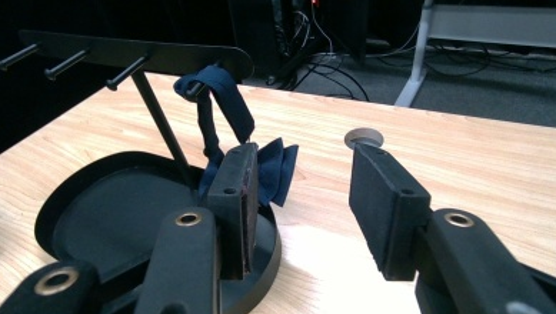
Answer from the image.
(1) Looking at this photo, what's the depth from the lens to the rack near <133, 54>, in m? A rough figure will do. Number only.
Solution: 0.25
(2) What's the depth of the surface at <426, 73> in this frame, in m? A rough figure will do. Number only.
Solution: 1.63
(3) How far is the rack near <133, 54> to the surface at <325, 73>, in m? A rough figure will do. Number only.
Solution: 1.64
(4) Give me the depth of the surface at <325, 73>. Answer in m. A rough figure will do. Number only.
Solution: 1.79
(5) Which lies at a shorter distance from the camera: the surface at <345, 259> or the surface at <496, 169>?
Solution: surface at <345, 259>
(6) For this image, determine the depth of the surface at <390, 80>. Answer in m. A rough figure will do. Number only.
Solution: 1.64
